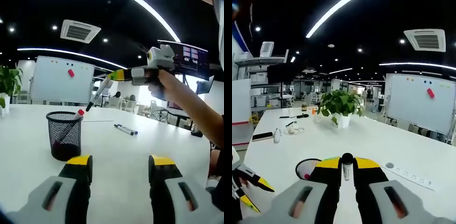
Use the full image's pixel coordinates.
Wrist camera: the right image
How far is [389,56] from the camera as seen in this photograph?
2.969 metres

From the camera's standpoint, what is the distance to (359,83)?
523.5 centimetres

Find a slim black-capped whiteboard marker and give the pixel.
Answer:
[347,169]

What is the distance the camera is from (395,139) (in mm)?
630

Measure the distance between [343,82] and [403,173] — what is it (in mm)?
5306

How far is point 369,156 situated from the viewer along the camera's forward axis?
0.439 metres

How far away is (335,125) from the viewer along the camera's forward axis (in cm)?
86.4

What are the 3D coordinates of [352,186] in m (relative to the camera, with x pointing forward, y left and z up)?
(0.256, -0.027, -0.248)

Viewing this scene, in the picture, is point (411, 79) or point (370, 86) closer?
point (411, 79)

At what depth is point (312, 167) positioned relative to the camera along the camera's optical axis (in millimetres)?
247

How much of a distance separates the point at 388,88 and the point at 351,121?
484.8cm

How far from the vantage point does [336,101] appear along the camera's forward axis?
0.707m

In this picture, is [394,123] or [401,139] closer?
[401,139]

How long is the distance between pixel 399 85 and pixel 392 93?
163mm

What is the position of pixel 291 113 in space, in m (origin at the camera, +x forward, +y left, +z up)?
(1.157, 0.684, -0.018)

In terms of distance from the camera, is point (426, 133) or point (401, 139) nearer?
point (401, 139)

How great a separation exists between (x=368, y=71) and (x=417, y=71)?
274.2cm

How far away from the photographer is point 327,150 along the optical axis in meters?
0.480
